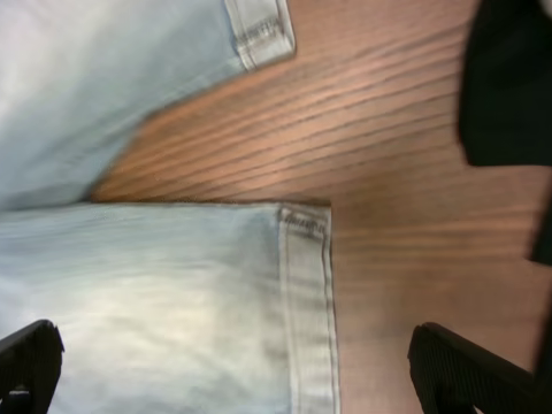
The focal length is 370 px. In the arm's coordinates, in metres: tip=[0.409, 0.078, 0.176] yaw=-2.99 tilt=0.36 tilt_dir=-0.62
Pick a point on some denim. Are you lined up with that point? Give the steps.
Denim: pixel (181, 289)
Going straight down, the gripper lands at: (304, 209)
Error right in the picture ≈ -0.100 m
Error up in the picture ≈ -0.074 m
Picture right, in the arm's axes = (cos(yaw), sin(yaw)) = (cos(-2.99), sin(-2.99)) = (-0.989, -0.151)
Picture up, in the arm's axes = (-sin(yaw), cos(yaw)) = (0.151, -0.989)
Move = error right × picture right + error up × picture up = -0.100 × (-0.989, -0.151) + (-0.074) × (0.151, -0.989) = (0.088, 0.088) m
New position = tip + move = (0.409, 0.078) + (0.088, 0.088) = (0.497, 0.166) m
Length of the move = √(0.088² + 0.088²) = 0.124 m
Lined up (within 0.02 m)? 0.124 ≥ 0.02, so no
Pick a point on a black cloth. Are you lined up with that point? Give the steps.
Black cloth: pixel (530, 116)
Going straight down, the gripper lands at: (304, 209)
Error right in the picture ≈ 0.130 m
Error up in the picture ≈ 0.064 m
Picture right, in the arm's axes = (cos(yaw), sin(yaw)) = (cos(-2.99), sin(-2.99)) = (-0.989, -0.151)
Picture up, in the arm's axes = (-sin(yaw), cos(yaw)) = (0.151, -0.989)
Move = error right × picture right + error up × picture up = 0.130 × (-0.989, -0.151) + 0.064 × (0.151, -0.989) = (-0.119, -0.083) m
New position = tip + move = (0.409, 0.078) + (-0.119, -0.083) = (0.290, -0.005) m
Length of the move = √((-0.119)² + (-0.083)²) = 0.145 m
Lined up (within 0.02 m)? 0.145 ≥ 0.02, so no
